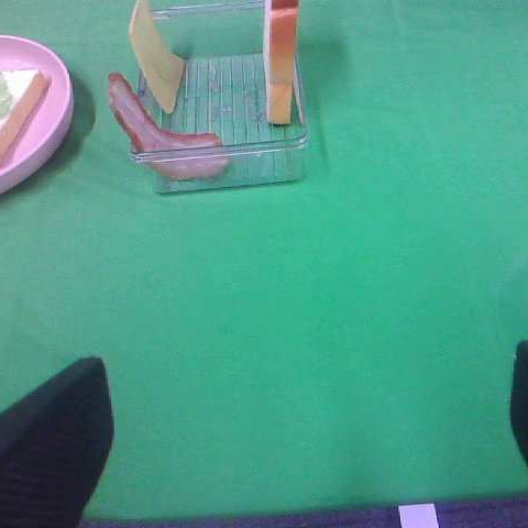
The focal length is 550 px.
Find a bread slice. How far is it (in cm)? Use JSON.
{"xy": [276, 94], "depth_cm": 45.3}
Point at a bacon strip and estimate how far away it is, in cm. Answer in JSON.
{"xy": [146, 136], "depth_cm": 41.8}
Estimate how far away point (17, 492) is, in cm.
8.3
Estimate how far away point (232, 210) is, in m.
0.43
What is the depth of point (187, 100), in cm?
50.4
